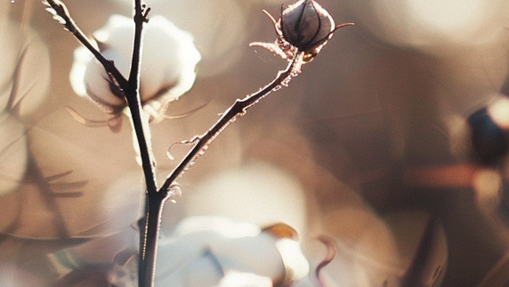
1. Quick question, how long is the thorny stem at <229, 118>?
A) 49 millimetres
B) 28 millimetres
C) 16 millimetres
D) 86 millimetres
D
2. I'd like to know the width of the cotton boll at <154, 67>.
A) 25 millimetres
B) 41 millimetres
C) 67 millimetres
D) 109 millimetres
C
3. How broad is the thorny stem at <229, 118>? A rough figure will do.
5 millimetres
